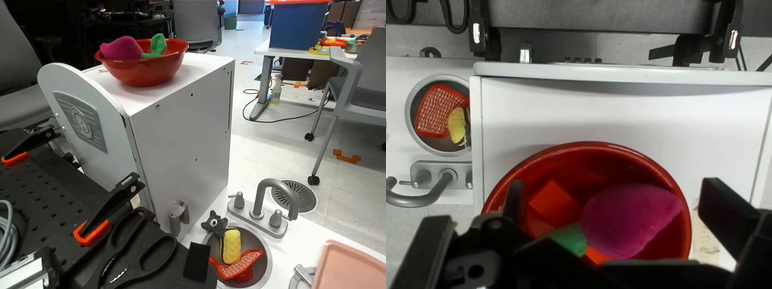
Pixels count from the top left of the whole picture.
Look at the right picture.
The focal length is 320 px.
width of the plushie seen at (626, 220): 6.6 cm.
range to the bowl seen at (587, 153): 23.2 cm.
